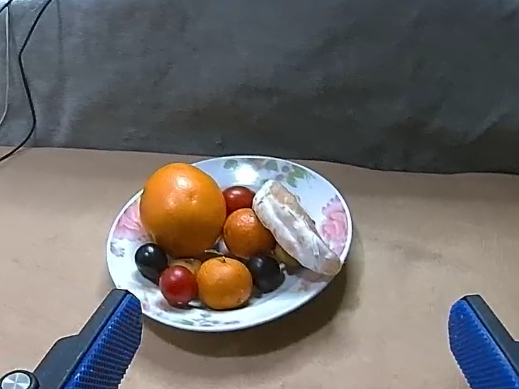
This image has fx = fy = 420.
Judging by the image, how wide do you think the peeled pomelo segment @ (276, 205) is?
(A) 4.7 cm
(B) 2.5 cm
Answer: (B) 2.5 cm
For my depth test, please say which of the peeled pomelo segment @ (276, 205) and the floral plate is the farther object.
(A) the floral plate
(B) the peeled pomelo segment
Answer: (A) the floral plate
